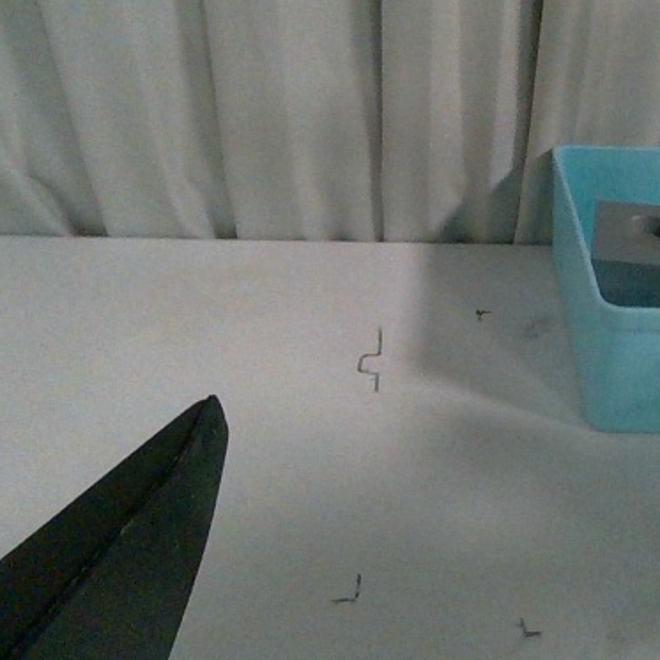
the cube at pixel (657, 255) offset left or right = 0.140m right
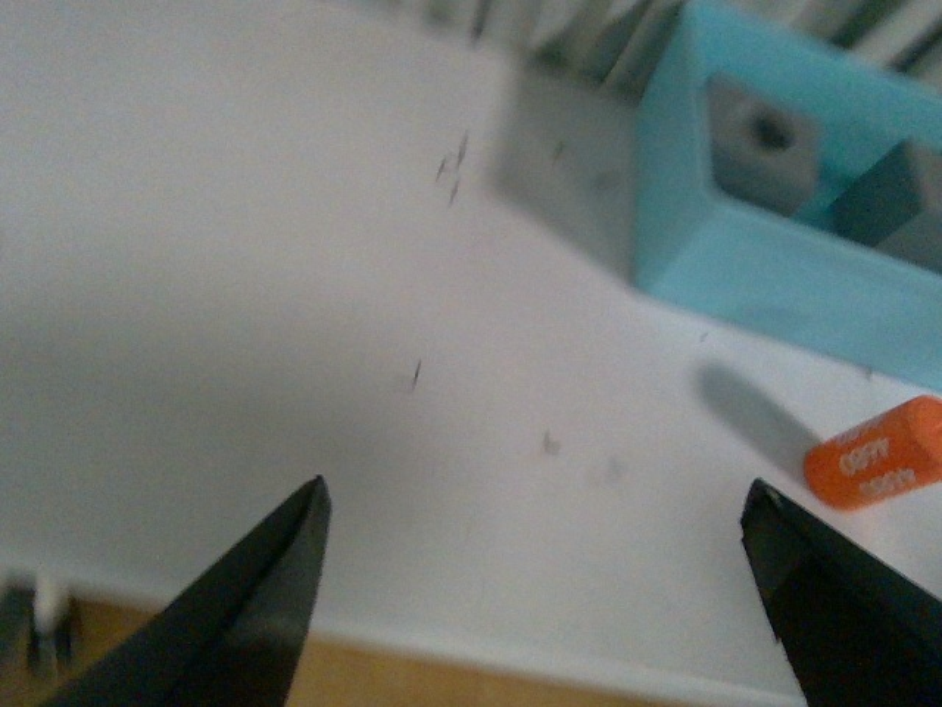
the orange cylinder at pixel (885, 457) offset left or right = 0.228m right
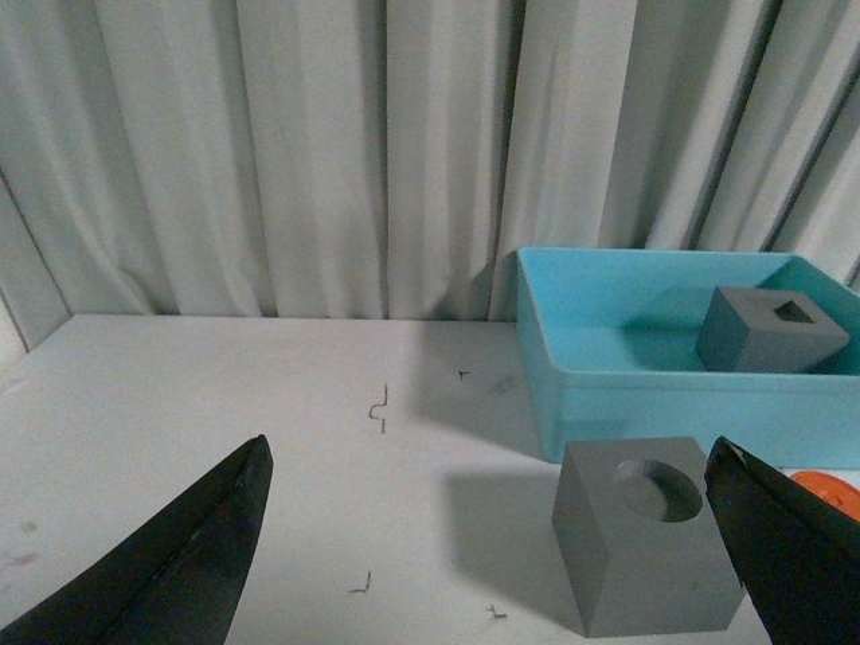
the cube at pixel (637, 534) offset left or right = 0.108m right
